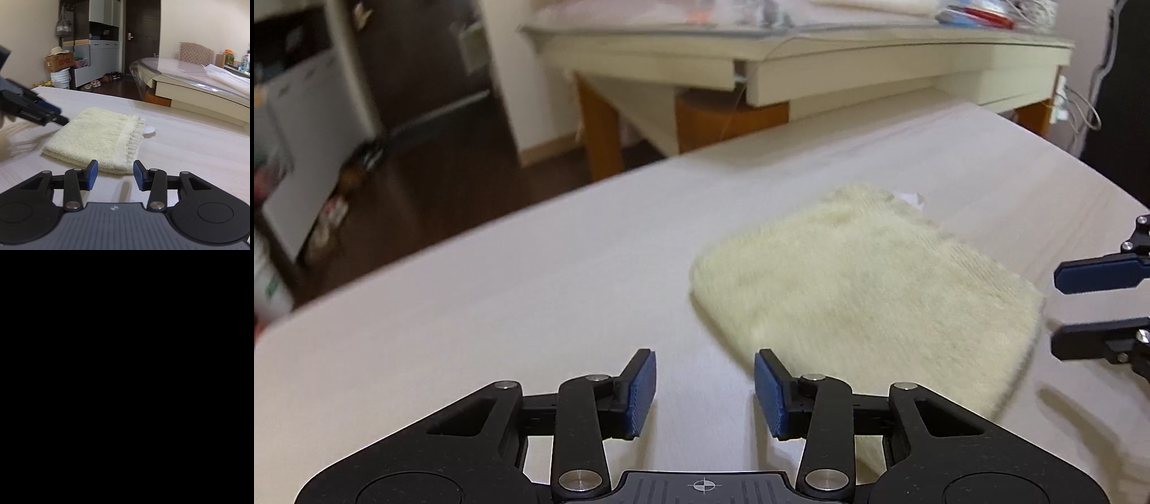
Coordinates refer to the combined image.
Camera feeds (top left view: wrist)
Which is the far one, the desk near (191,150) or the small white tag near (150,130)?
the small white tag

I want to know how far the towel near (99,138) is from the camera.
22.0 centimetres

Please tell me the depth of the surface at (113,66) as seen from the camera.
314.6 centimetres

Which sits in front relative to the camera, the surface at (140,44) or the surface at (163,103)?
the surface at (163,103)

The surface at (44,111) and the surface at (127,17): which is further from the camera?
the surface at (127,17)

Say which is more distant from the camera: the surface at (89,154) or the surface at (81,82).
the surface at (81,82)

